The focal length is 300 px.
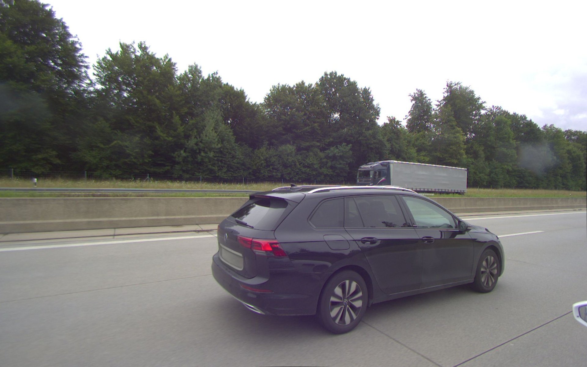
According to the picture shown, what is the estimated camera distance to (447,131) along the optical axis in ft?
254

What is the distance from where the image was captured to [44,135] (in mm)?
35712

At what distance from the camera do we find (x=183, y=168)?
4472 cm

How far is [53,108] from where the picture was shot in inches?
1561

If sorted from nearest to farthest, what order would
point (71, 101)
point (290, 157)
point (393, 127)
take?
point (71, 101), point (290, 157), point (393, 127)

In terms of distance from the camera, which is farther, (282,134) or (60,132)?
(282,134)

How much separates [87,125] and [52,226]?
3822 centimetres

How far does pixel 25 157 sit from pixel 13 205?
36863 millimetres

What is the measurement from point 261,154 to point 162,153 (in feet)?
49.6

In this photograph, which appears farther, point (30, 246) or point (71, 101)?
point (71, 101)

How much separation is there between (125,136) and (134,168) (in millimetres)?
4282

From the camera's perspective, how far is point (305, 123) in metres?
59.2

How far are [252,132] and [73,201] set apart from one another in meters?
43.1

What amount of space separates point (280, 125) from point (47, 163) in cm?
3572

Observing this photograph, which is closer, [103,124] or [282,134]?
[103,124]

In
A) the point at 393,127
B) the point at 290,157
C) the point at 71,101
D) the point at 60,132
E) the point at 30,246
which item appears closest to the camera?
the point at 30,246

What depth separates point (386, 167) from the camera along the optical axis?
31099 millimetres

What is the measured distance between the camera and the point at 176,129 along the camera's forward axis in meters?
41.2

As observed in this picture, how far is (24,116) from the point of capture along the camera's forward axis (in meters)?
33.1

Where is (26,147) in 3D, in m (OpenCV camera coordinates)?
(-32.20, -4.34, 35.95)

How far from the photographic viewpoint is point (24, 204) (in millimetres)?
8250

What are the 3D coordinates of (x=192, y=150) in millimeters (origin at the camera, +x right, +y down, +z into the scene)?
(-15230, -5070, 44305)

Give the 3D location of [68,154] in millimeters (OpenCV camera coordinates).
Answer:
(-30683, -4004, 40556)
